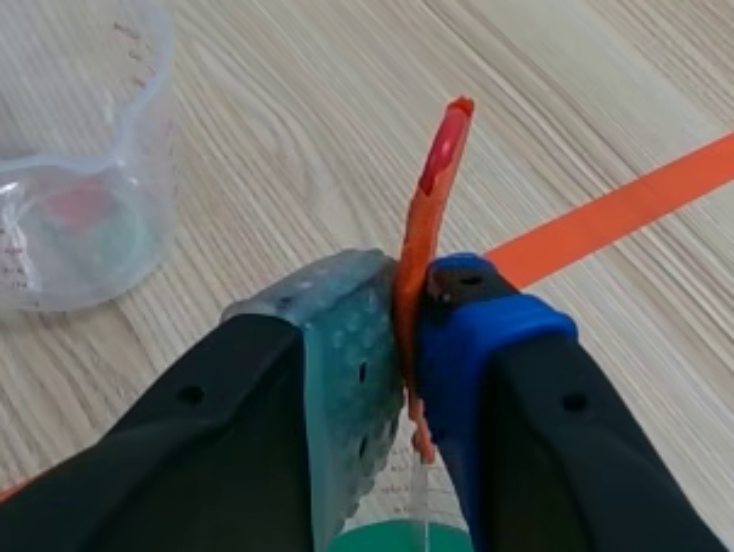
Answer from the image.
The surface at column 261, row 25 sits 415 mm from the camera.
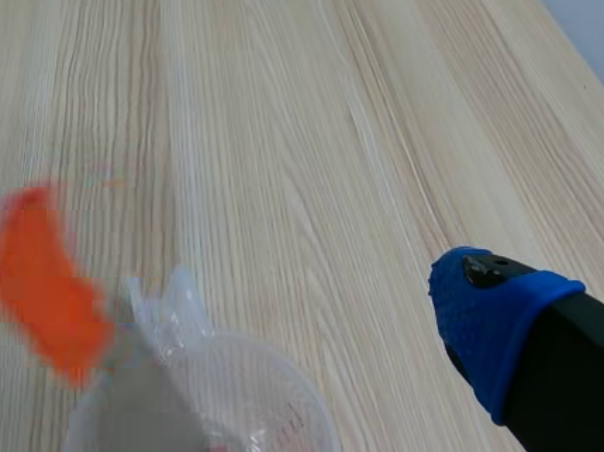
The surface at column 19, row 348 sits 269 mm from the camera.
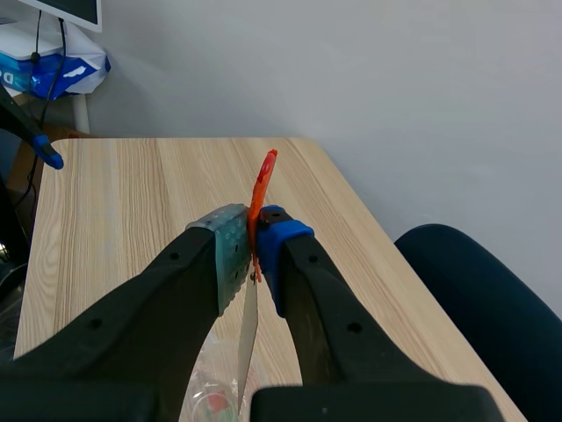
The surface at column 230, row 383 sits 405 mm from the camera.
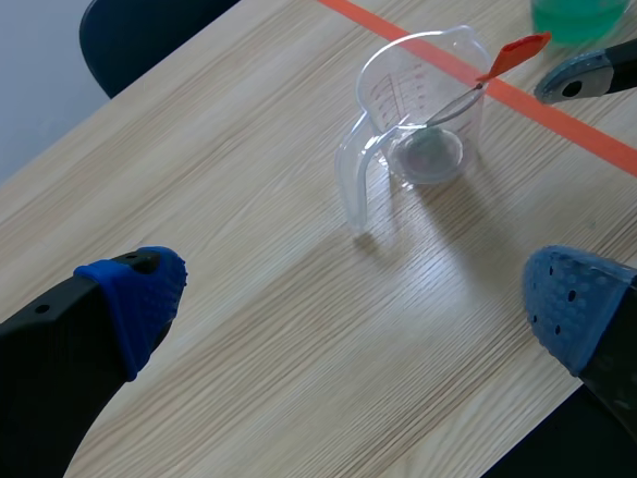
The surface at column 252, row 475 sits 290 mm from the camera.
